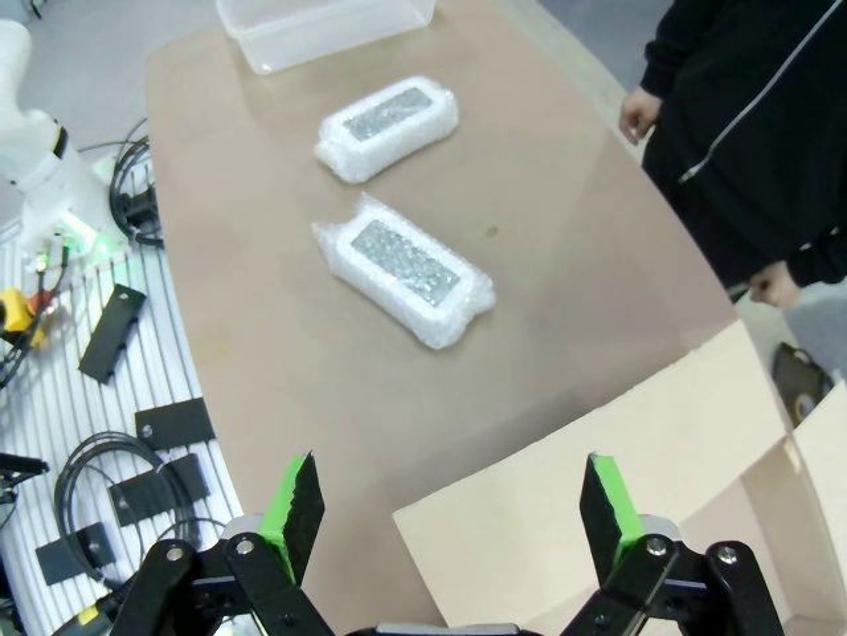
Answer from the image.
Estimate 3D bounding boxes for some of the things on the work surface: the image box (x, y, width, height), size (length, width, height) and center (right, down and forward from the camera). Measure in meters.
1. bubble wrapped package: [315, 77, 144, 107], [0.170, 0.087, 0.052], [-0.044, -0.223, 0.547] m

